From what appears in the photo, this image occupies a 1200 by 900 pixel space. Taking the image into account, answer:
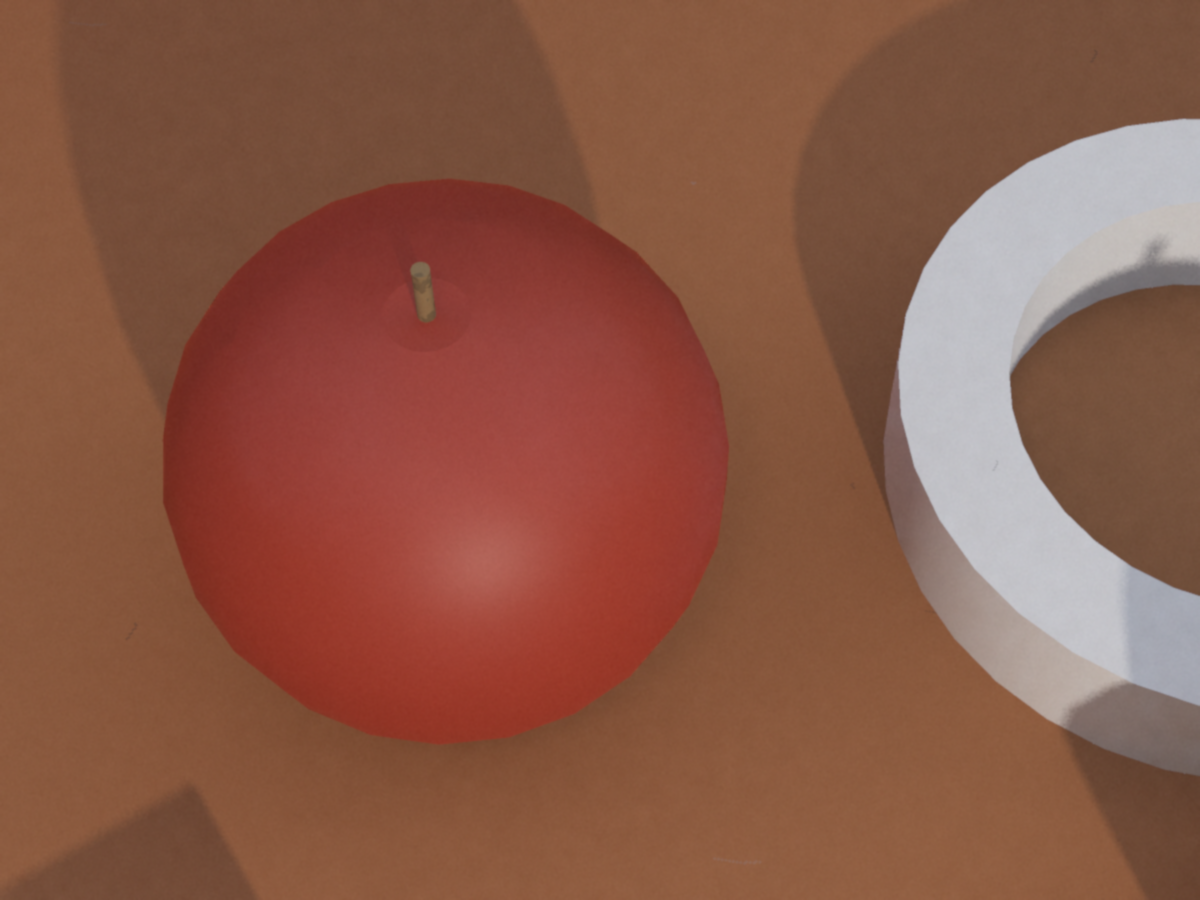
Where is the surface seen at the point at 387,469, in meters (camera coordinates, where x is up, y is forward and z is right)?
(-0.003, 0.283, -0.028)

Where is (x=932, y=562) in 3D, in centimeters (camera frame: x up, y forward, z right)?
(-1.8, 34.3, 5.2)

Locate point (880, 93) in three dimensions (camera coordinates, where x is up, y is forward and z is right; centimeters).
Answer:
(6.6, 40.7, 5.2)

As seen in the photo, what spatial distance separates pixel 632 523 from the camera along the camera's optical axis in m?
0.293

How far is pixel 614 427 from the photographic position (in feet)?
0.954

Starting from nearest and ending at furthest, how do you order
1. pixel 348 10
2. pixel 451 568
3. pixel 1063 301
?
pixel 451 568 → pixel 1063 301 → pixel 348 10

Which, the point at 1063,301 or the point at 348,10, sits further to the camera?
the point at 348,10

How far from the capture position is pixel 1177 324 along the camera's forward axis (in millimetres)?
380

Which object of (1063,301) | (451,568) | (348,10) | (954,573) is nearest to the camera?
(451,568)

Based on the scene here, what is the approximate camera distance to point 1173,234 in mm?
370

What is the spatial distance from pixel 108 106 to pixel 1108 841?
0.223 metres

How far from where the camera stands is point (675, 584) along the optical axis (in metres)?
0.305

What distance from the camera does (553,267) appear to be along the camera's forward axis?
29.8cm

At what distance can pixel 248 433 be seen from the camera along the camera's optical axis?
29.0 cm

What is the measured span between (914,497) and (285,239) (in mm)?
106

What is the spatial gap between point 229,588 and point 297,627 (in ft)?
0.040

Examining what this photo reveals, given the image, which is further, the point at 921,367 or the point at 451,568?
the point at 921,367

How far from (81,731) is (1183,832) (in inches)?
6.73

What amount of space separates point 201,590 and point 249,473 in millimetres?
25

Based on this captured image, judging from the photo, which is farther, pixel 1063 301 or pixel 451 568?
pixel 1063 301

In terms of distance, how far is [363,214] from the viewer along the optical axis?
0.306m

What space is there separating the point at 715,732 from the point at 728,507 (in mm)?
40

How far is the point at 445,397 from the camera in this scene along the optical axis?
0.935 ft
